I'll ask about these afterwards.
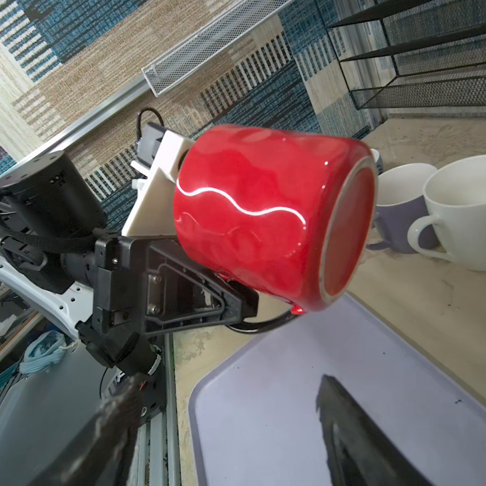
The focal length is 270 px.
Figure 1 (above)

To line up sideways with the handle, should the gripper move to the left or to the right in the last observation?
right
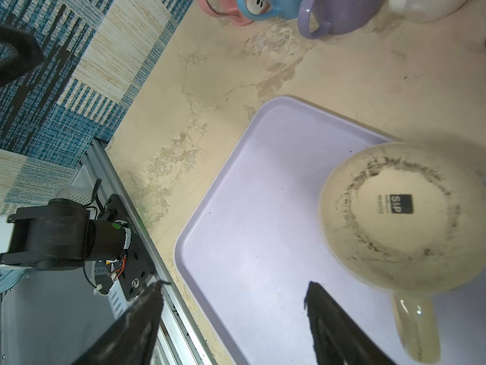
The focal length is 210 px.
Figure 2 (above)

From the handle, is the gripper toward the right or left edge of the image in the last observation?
left
